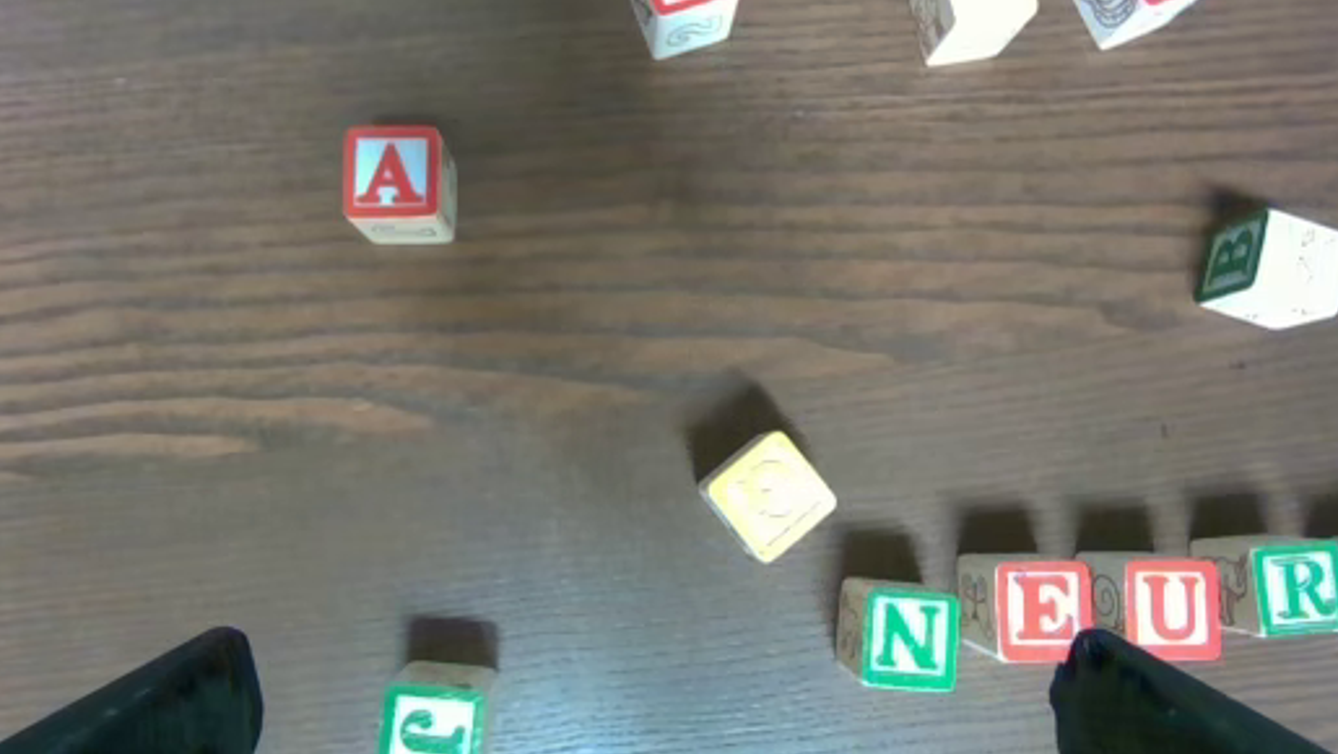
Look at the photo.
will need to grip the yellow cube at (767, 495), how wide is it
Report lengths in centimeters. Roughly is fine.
about 3 cm
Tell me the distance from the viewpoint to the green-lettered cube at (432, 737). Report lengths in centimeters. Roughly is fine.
about 25 cm
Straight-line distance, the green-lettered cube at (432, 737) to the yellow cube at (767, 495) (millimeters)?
about 123 mm
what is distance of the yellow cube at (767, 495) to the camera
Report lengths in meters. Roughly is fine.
about 0.26 m
